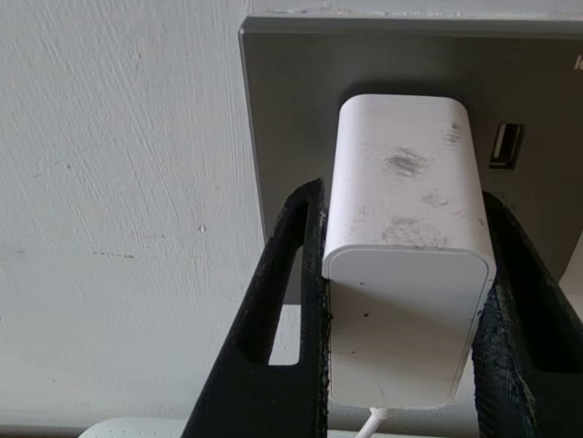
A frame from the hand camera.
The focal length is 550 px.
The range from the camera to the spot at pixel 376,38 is 10.9 centimetres.
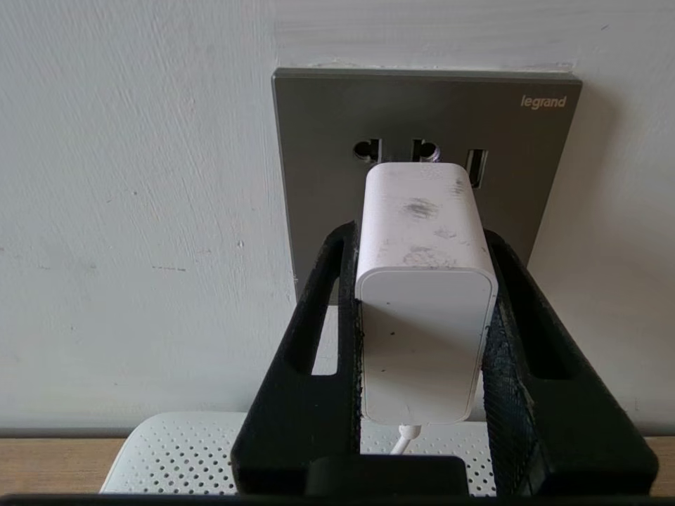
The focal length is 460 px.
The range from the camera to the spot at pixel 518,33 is 12.1 centimetres.
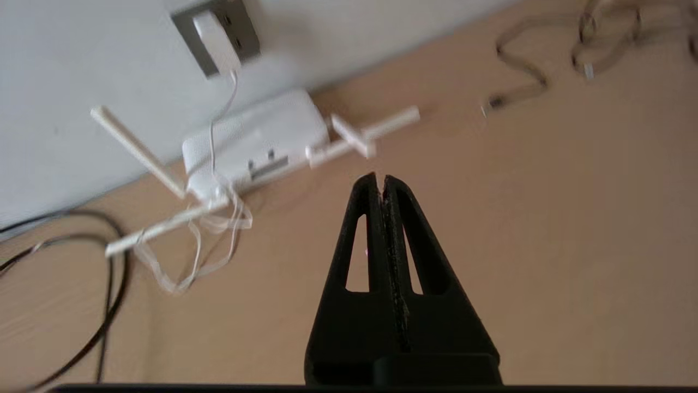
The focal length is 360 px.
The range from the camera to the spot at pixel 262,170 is 52.0 centimetres.
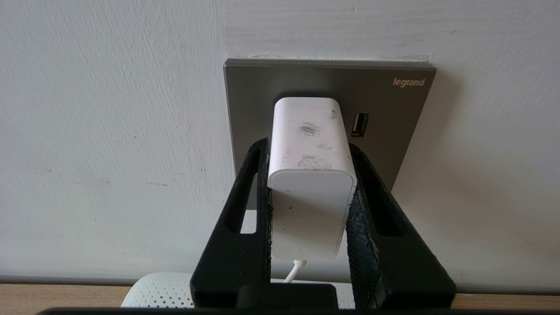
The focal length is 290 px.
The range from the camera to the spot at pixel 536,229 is 18.9 centimetres.
